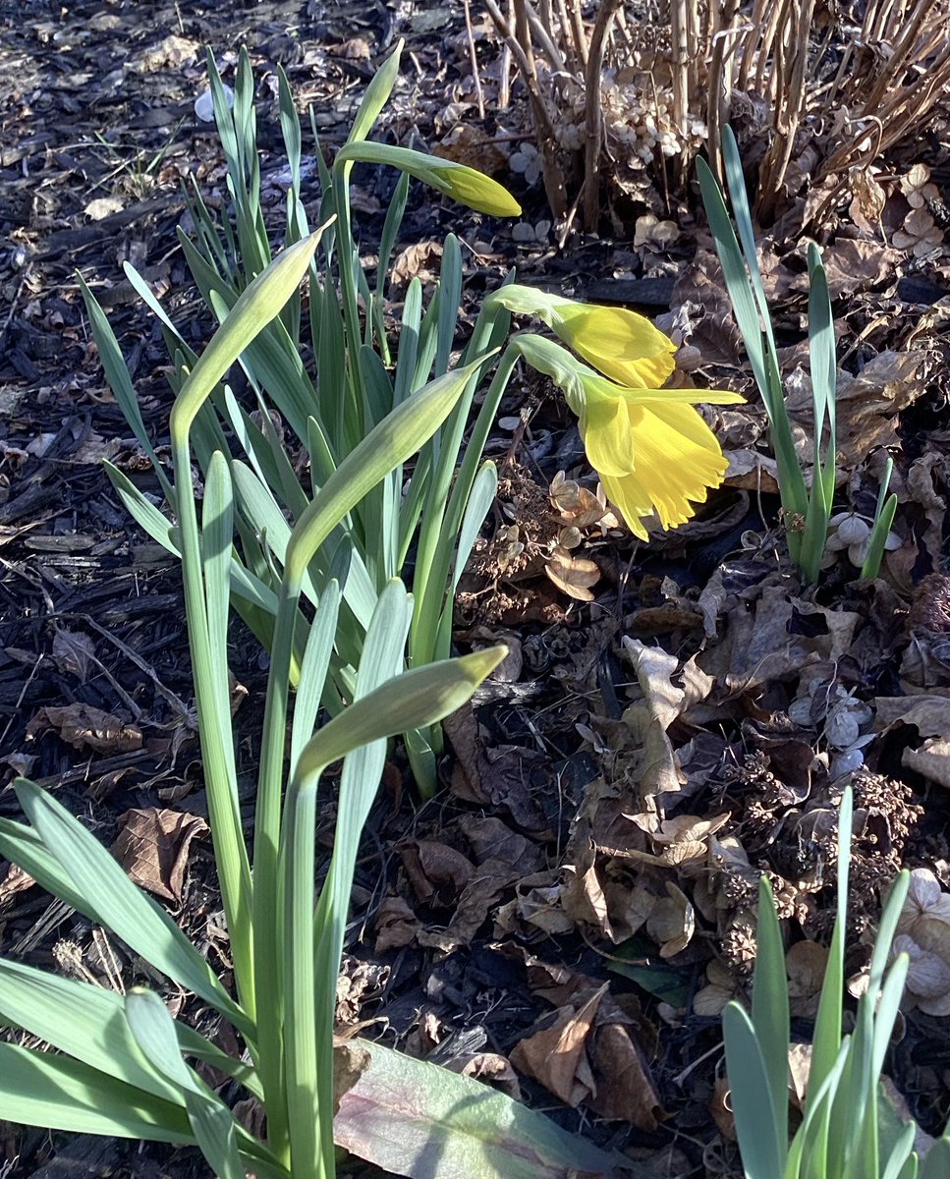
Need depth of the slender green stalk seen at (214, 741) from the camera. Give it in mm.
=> It's 506 millimetres away.
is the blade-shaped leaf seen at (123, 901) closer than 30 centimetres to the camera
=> Nope.
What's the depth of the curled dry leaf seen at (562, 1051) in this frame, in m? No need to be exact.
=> That's 0.58 metres.
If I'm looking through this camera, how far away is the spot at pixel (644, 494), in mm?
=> That's 515 millimetres.
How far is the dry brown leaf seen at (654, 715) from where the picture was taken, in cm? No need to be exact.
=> Somewhere near 67 centimetres.
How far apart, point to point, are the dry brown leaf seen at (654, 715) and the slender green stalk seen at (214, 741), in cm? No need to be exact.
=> approx 22 centimetres
